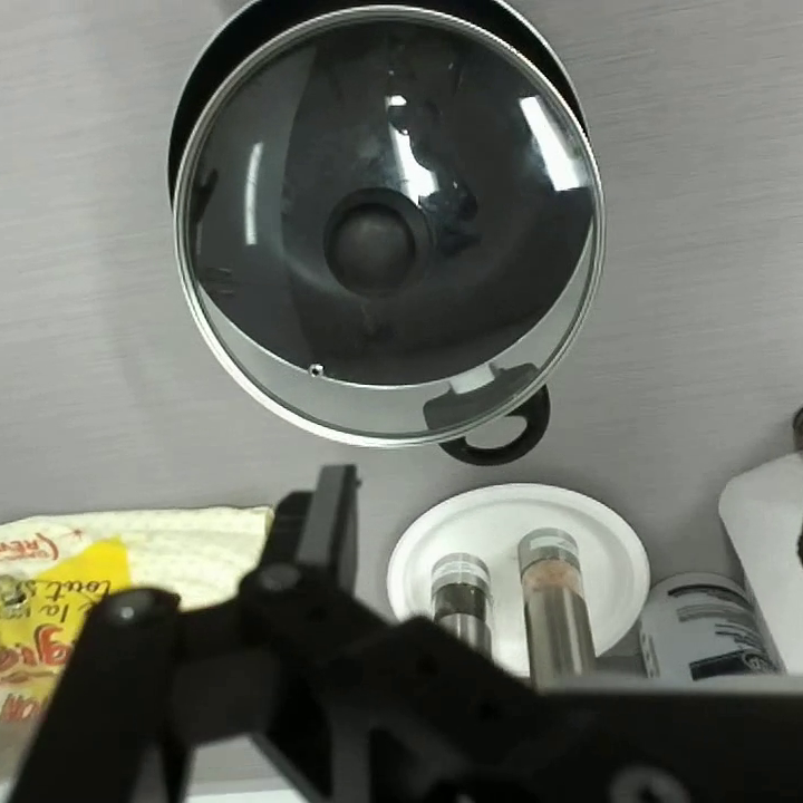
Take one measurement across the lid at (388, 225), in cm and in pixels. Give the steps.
Physical size: about 24.3 cm
Opposite edges: (178, 242), (601, 208)
Size in the image = sqrt((601 - 178)^2 + (242 - 208)^2) = 424 px
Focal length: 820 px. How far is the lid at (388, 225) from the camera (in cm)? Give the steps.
Depth = focal length * physical size / size in the image = 820 * 24.3 / 424 = 47.0 cm
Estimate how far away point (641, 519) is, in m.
0.701
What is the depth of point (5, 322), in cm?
63.4
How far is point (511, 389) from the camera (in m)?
0.521
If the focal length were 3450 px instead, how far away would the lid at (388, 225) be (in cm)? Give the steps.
Depth = focal length * physical size / size in the image = 3450 * 24.3 / 424 = 197.7 cm
